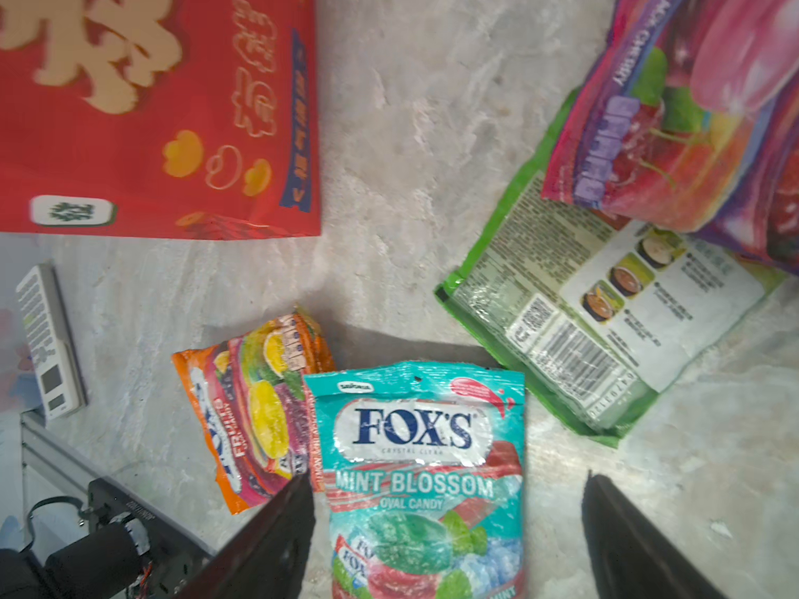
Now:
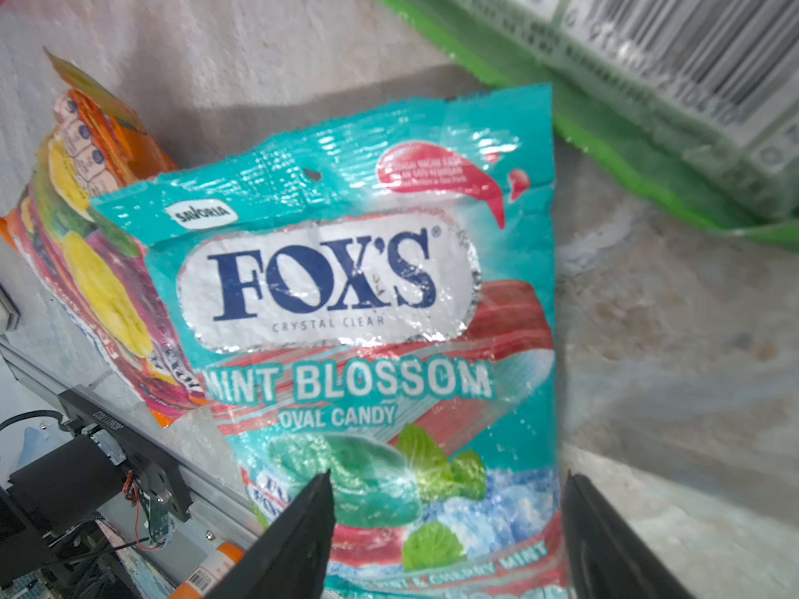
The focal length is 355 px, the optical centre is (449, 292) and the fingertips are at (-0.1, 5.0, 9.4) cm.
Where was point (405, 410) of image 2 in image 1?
[448, 502]
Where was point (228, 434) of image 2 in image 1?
[340, 511]
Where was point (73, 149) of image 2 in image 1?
[286, 342]
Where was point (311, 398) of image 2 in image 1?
[399, 491]
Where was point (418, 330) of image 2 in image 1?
[459, 459]
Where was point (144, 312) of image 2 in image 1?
[293, 431]
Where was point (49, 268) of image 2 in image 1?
[227, 395]
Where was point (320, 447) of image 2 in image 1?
[401, 520]
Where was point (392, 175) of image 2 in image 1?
[456, 387]
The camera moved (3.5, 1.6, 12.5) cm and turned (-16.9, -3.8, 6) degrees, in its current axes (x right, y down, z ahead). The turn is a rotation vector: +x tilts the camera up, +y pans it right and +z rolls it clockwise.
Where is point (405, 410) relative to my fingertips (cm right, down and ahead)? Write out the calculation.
Match in image 1: (448, 502)
Lens distortion: small
With the camera's turn undone = (448, 502) rotated by (16.9, 3.8, -6) degrees = (485, 377)
Parallax in x = 485 - 405 = 80 px
Pixels from centre = 485 - 449 = 36 px
Depth = (focal length × move right - pixels from centre × move ahead) / parallax = (355 × 3.5 - 36 × 12.5) / 80 = (1242.5 - 450) / 80 = 792.5 / 80 = 9.9 cm
Right of the camera ≈ -1.2 cm
Down from the camera ≈ 3.1 cm
Offset = (right, down, depth) - fingertips = (-1.2, 3.1, 9.9) - (-0.1, 5.0, 9.4) = (-1.1, -1.9, 0.5) cm
Would the fingertips close on that exact spot? maybe
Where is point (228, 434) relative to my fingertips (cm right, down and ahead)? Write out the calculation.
Match in image 1: (340, 511)
Lens distortion: small
With the camera's turn undone = (340, 511) rotated by (16.9, 3.8, -6) degrees = (392, 391)
Parallax in x = 392 - 228 = 164 px
Pixels from centre = 392 - 449 = -57 px
Depth = (focal length × move right - pixels from centre × move ahead) / parallax = (355 × 3.5 - (-57) × 12.5) / 164 = (1242.5 - (-712.5)) / 164 = 1955 / 164 = 11.9 cm
Right of the camera ≈ -7.4 cm
Down from the camera ≈ 4.5 cm
Offset = (right, down, depth) - fingertips = (-7.4, 4.5, 11.9) - (-0.1, 5.0, 9.4) = (-7.3, -0.5, 2.5) cm
Would the fingertips close on that exact spot? no
